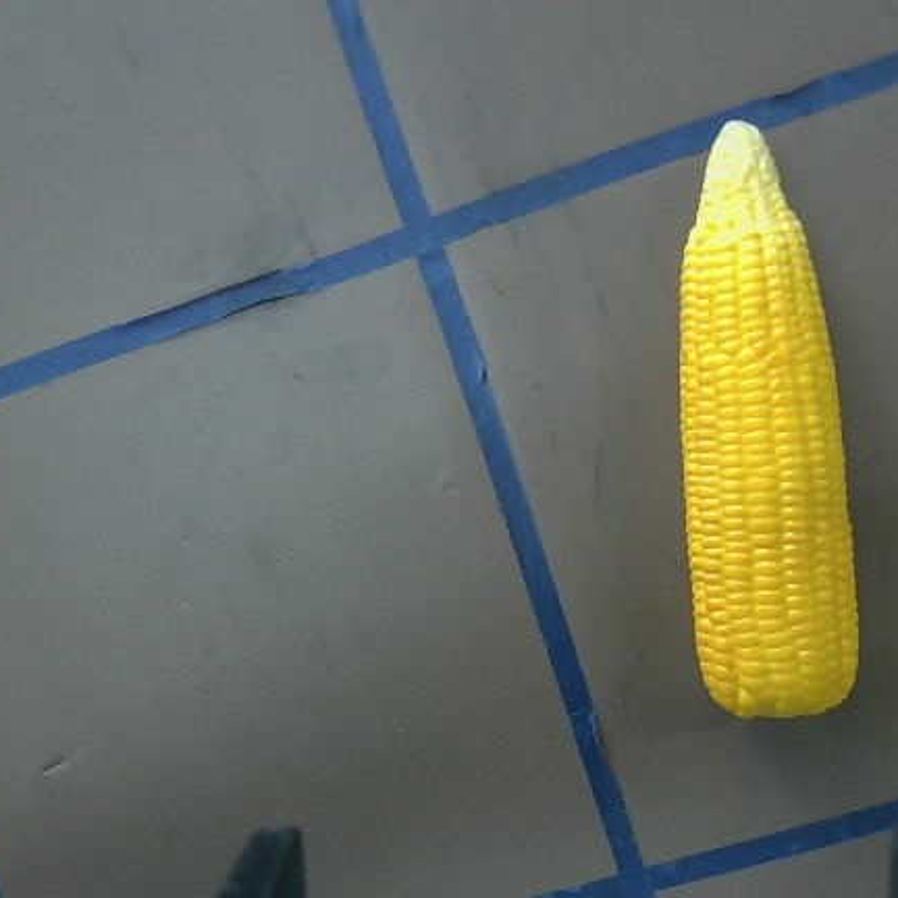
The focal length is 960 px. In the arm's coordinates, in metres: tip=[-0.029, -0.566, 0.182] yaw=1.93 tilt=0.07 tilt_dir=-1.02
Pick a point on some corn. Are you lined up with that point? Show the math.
Corn: at (761, 420)
Where the gripper would land: (585, 606)
Error right in the image ≈ 0.052 m
Error up in the image ≈ 0.066 m
Image right, in the arm's axes = (cos(yaw), sin(yaw)) = (cos(1.93), sin(1.93)) = (-0.352, 0.936)
Image up, in the arm's axes = (-sin(yaw), cos(yaw)) = (-0.936, -0.352)
Move = error right × image right + error up × image up = 0.052 × (-0.352, 0.936) + 0.066 × (-0.936, -0.352) = (-0.080, 0.025) m
Target = tip + move = (-0.029, -0.566) + (-0.080, 0.025) = (-0.109, -0.541) m
Length of the move = √((-0.080)² + 0.025²) = 0.084 m
Lined up (within 0.02 m)? 0.084 ≥ 0.02, so no
